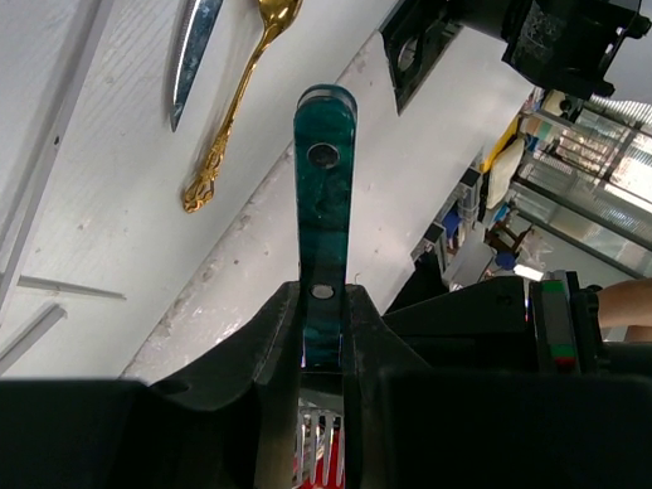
[request] How far into the scene is the teal-handled fork at (321, 180), counting from the camera? (in m)
[reply] 0.107
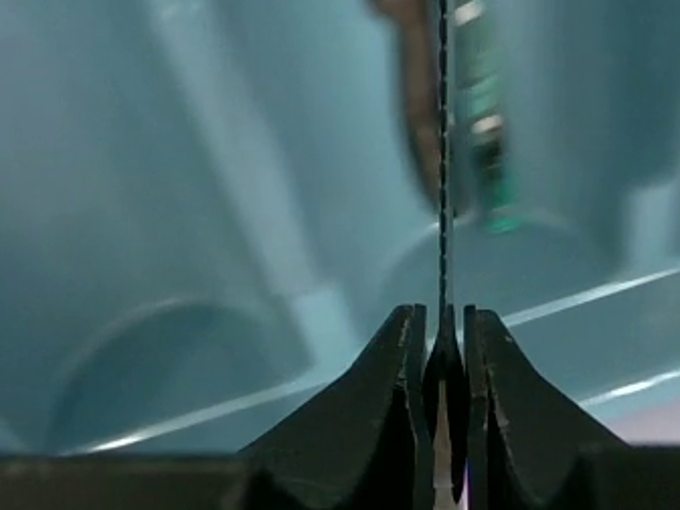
[request] How far into the scene is the spot at pixel (288, 276), counting from the camera? (in m)
[reply] 0.213
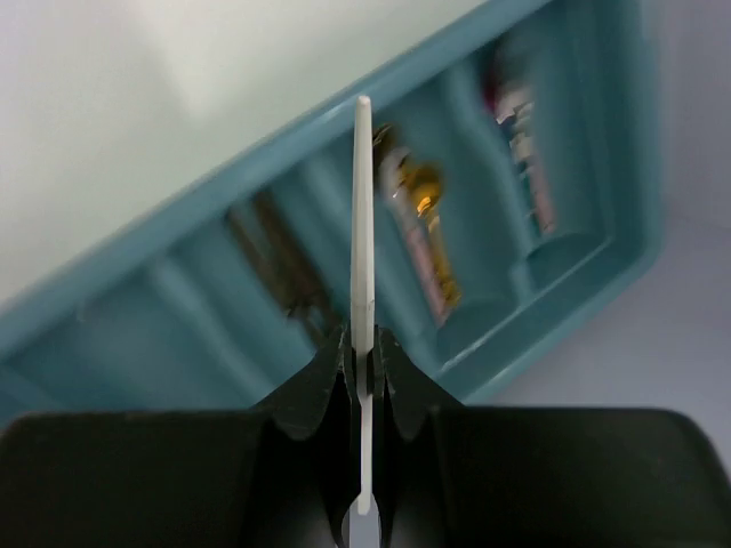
[request] How far into the scene is the gold spoon at (425, 192), counting from the camera? (in m)
[reply] 0.371
